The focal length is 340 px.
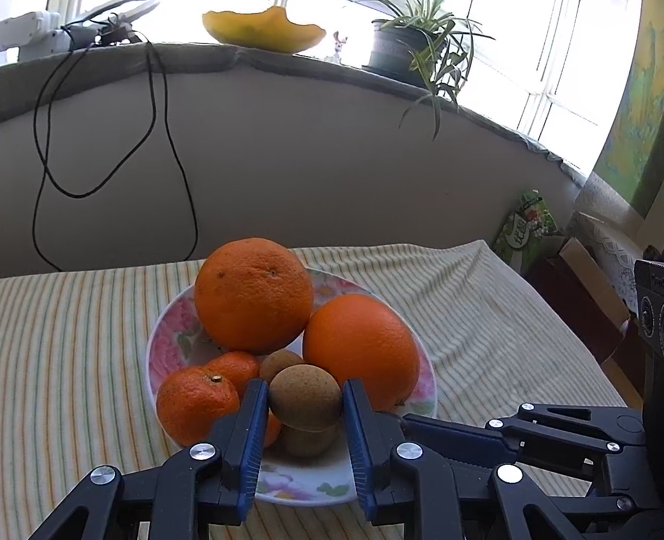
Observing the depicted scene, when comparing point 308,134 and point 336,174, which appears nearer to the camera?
point 308,134

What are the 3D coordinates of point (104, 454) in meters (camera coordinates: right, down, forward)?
(-0.123, 0.098, 0.130)

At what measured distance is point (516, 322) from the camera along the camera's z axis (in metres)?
0.336

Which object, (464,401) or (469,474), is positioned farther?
(464,401)

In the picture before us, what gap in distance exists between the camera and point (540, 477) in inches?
7.08

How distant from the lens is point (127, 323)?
0.677ft

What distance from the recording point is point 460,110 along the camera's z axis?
0.536 metres

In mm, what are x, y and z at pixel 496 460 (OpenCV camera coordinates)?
(73, 79, 114)

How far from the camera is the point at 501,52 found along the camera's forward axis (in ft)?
4.299

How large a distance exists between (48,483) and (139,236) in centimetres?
38.4

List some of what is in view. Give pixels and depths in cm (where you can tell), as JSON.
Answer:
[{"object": "striped cloth", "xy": [12, 386]}, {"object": "yellow bowl", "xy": [263, 30], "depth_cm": 34.0}, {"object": "potted plant", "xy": [413, 56], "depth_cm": 38.3}, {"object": "flowered plate", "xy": [164, 343], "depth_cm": 17.3}, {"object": "brown kiwi", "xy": [304, 396], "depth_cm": 10.7}, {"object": "green bag", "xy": [527, 228], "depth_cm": 74.5}]

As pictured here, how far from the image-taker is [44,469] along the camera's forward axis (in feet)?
0.345

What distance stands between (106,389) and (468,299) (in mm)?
347

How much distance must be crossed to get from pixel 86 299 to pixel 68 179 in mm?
233

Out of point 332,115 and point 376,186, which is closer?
point 332,115

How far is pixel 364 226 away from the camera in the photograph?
0.610 meters

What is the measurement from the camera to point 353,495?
12.7 cm

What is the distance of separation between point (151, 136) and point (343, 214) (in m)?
0.338
